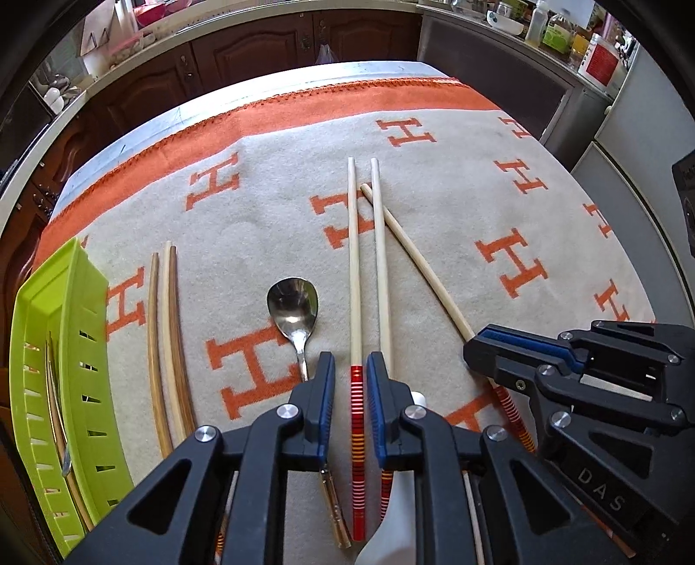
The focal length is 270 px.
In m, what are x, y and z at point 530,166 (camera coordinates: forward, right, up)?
(0.201, 0.188, 0.131)

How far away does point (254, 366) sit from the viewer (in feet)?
0.413

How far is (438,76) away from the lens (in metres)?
0.295

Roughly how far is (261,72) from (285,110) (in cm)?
63.0

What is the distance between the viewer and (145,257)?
0.151 metres

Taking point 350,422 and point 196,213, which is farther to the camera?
point 196,213

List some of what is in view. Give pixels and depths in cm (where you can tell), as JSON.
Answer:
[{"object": "metal spoon", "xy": [292, 307], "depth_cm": 13.0}, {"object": "green tray", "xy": [64, 348]}, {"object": "red-striped handle", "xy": [355, 278], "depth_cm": 14.5}]

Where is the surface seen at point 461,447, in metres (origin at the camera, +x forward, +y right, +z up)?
(0.065, 0.034, -0.045)

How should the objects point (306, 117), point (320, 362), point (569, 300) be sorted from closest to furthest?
point (320, 362)
point (569, 300)
point (306, 117)

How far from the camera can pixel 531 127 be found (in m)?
0.431

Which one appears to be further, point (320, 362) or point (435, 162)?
point (435, 162)

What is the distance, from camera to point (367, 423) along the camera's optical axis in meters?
0.115

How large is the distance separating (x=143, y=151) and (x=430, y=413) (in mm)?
347

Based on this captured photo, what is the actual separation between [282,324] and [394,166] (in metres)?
0.143

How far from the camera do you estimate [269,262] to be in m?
0.149

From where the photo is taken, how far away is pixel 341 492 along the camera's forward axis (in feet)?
0.331

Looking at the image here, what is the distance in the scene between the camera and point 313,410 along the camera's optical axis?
0.081 metres

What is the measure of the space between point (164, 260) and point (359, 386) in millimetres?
143
